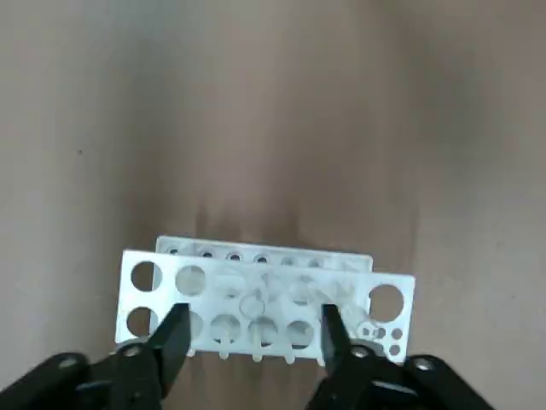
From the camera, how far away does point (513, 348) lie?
0.362 m

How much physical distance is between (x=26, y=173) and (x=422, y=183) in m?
0.396

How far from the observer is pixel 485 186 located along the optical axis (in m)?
0.351

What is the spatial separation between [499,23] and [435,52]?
7.5cm

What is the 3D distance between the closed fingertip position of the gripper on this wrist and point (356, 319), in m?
0.121

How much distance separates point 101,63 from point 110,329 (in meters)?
0.261

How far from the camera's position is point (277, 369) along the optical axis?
1.123 feet

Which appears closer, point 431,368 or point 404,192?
point 431,368

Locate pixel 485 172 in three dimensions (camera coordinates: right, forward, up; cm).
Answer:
(22.4, 35.0, 3.9)

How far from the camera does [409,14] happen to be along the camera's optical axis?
33.6 cm

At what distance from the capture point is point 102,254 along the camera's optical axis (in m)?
0.325

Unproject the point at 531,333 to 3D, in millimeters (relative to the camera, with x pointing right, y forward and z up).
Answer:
(283, 363, -137)

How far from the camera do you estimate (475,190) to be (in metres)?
0.350

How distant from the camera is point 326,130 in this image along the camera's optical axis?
336 mm

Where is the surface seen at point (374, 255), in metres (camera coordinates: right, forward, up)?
(0.105, 0.346, -0.048)

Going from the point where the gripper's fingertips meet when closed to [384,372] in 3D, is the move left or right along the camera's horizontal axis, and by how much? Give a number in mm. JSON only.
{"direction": "right", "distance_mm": 41}

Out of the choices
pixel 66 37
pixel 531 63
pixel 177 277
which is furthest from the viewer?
pixel 531 63

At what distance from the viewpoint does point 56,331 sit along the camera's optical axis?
324 millimetres

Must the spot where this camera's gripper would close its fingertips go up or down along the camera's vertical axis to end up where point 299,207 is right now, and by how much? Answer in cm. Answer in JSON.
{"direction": "up", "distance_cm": 5.2}

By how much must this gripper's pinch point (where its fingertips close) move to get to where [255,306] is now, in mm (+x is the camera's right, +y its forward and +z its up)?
(-6, 87, -20)

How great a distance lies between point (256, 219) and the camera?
335 millimetres

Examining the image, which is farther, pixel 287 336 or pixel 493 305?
pixel 493 305

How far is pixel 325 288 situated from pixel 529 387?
0.997 ft

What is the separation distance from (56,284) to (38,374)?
274 mm

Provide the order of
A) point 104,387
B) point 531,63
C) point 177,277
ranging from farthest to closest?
point 531,63
point 177,277
point 104,387

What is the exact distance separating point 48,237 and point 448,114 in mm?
423

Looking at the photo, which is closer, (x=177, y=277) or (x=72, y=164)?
(x=177, y=277)
